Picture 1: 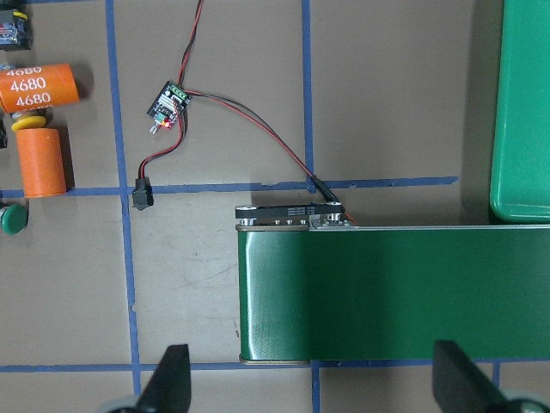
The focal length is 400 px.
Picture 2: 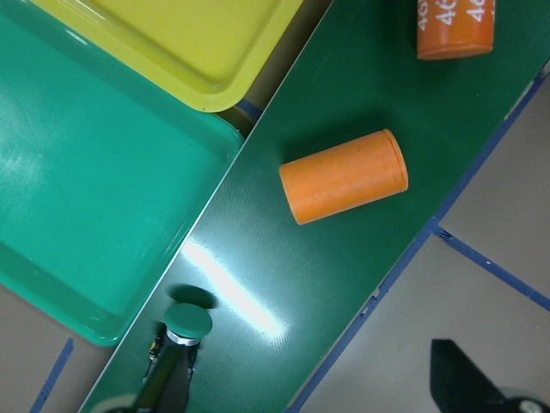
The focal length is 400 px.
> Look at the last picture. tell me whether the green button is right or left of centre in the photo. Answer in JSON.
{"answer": "left"}
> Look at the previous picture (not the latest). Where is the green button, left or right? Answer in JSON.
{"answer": "left"}
